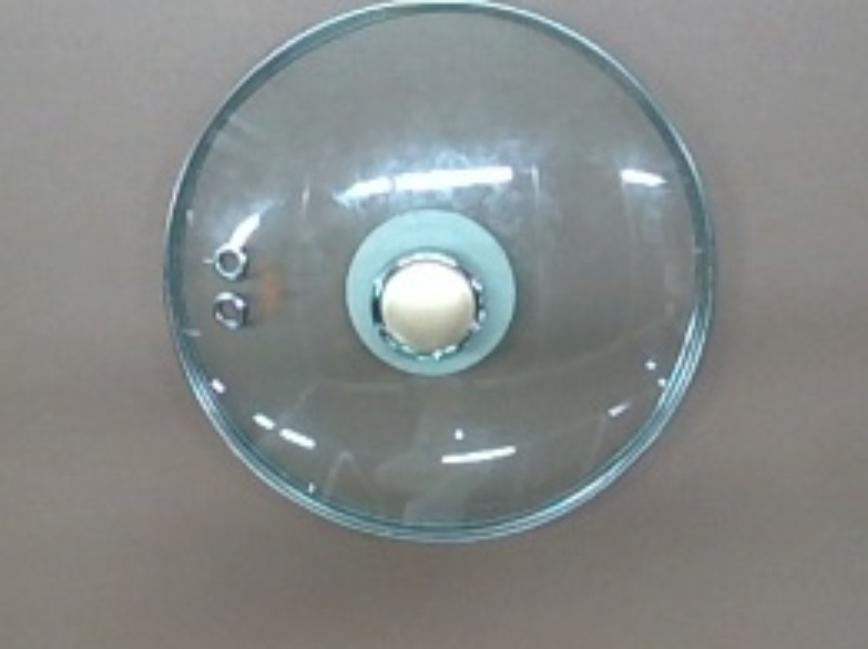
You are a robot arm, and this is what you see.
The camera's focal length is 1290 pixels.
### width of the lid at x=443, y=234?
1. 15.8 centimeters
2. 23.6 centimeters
2

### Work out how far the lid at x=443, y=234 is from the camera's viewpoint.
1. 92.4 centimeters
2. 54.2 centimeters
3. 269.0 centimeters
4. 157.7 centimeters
2

